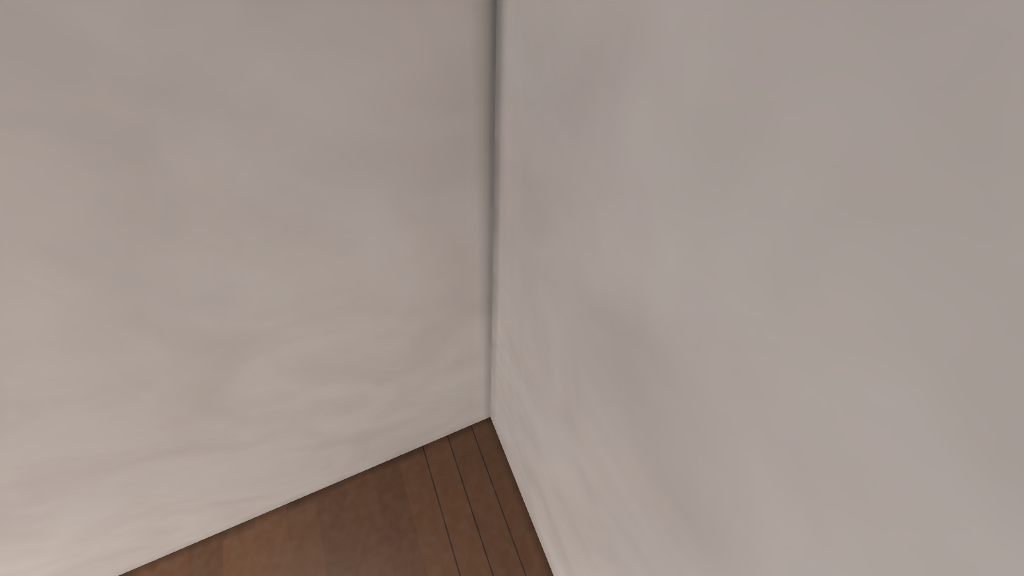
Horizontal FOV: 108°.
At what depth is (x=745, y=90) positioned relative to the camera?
9.43 inches

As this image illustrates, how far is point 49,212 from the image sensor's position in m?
0.49

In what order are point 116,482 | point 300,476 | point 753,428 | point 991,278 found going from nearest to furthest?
point 991,278, point 753,428, point 116,482, point 300,476

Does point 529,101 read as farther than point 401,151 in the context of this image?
No

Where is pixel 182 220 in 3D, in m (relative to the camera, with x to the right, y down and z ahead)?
(-0.506, -0.104, 0.573)

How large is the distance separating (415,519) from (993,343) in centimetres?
214.2

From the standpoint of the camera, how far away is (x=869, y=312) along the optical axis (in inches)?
8.40

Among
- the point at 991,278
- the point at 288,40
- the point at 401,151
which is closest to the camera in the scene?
the point at 991,278

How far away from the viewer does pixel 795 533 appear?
0.31m

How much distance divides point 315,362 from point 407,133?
0.71m

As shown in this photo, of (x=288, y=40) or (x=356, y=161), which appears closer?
(x=288, y=40)

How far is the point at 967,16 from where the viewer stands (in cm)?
14.9

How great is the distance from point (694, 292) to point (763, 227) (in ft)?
0.30

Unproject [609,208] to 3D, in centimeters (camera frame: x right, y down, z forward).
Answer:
(11.0, -8.9, 41.9)

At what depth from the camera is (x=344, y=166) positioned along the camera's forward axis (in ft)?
2.01

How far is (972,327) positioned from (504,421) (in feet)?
5.40

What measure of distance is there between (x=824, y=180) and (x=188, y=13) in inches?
24.04

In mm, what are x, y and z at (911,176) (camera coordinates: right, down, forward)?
(192, -54, 179)

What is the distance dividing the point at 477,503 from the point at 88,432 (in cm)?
152.6

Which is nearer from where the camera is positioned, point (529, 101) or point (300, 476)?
point (529, 101)

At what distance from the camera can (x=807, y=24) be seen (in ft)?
0.65

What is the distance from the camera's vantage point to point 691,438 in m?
0.41

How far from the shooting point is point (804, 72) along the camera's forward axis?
207mm
